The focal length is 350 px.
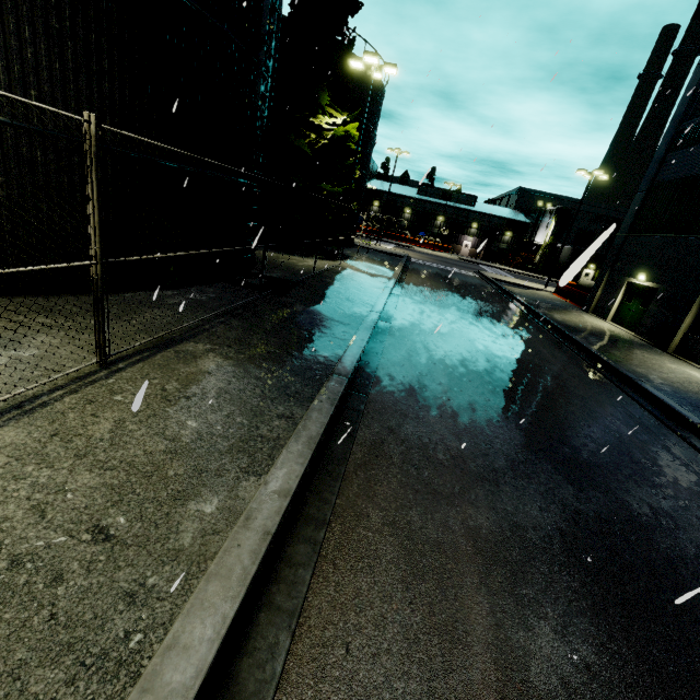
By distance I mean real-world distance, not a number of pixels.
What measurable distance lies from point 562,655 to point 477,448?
2.72m

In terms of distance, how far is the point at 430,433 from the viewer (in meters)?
5.46

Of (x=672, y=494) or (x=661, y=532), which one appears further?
(x=672, y=494)

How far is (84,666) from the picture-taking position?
89.7 inches

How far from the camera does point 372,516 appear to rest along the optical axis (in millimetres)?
3701

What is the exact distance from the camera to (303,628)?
8.51ft

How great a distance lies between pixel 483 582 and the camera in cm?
326

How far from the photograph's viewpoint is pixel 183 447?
414 cm

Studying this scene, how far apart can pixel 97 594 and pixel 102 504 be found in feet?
2.63

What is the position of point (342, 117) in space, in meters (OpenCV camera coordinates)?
(-0.40, -12.94, 19.48)

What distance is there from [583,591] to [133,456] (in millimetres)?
4764

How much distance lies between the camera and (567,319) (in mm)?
20094

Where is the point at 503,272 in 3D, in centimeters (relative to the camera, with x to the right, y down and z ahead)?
(1990, -998, 4531)

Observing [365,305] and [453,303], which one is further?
[453,303]

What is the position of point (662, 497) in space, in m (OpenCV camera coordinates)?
(4.64, 2.19, 5.20)

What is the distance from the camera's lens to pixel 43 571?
8.67ft

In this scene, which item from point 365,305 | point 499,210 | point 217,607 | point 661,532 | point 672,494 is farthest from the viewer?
point 499,210

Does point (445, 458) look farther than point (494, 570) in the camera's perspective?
Yes

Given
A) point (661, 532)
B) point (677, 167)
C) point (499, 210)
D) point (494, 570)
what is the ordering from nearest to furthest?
1. point (494, 570)
2. point (661, 532)
3. point (677, 167)
4. point (499, 210)

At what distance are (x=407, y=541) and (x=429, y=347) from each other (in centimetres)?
655

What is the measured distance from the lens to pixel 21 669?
7.18 feet

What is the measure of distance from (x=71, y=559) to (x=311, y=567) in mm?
1900

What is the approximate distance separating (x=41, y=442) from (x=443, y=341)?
904cm
